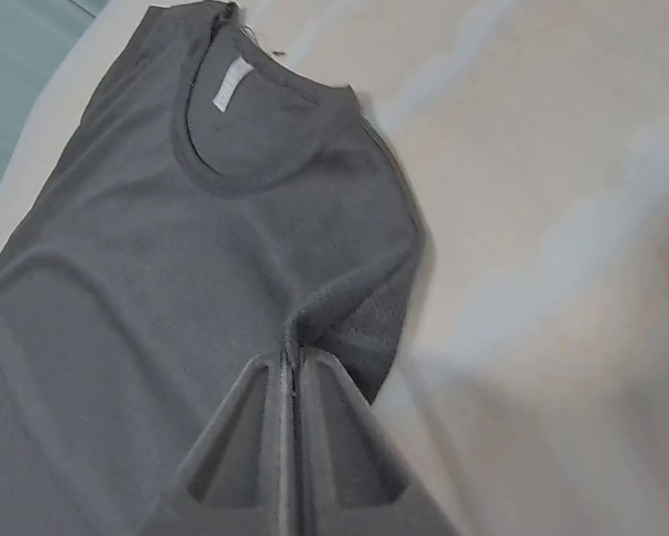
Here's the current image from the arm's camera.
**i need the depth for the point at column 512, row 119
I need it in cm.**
About 11 centimetres

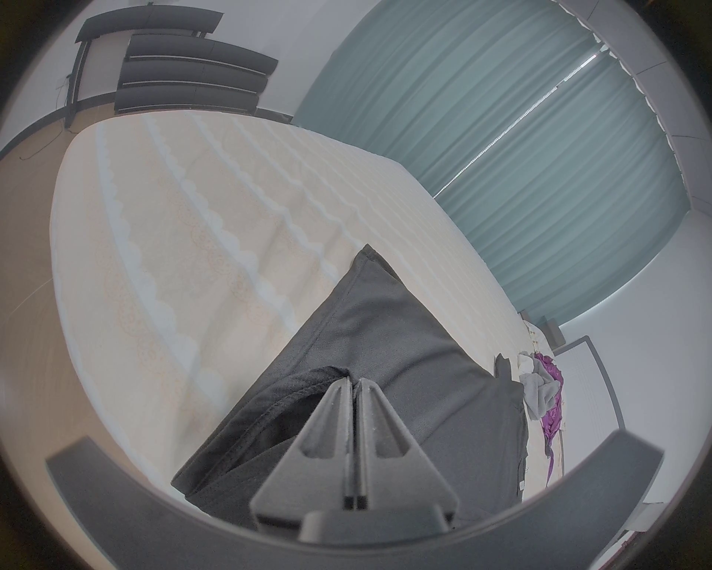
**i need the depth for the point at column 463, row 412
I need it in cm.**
About 22 centimetres

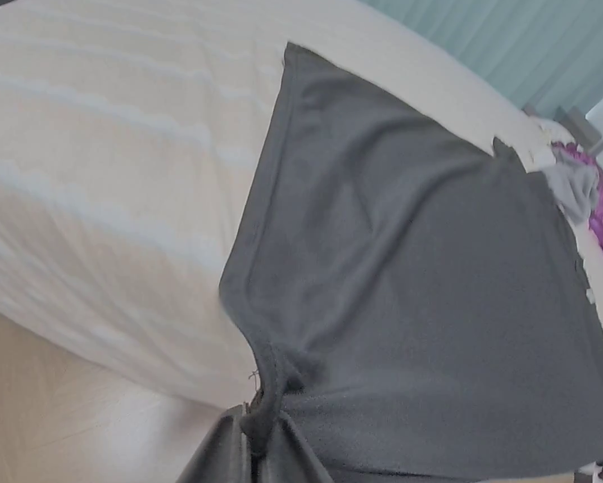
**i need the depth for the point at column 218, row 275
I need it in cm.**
About 16 centimetres

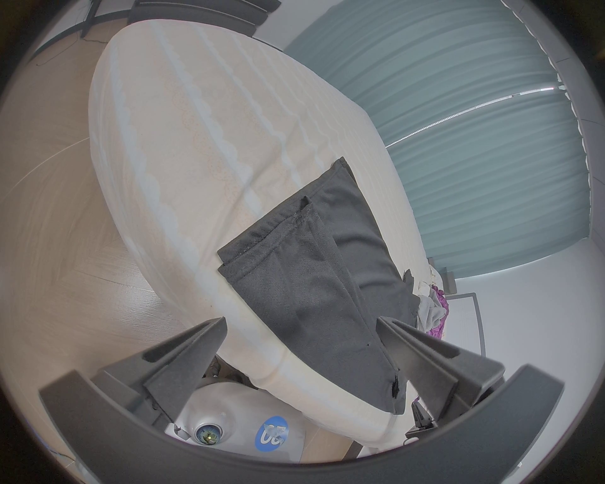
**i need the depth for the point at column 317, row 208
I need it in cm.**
About 21 centimetres

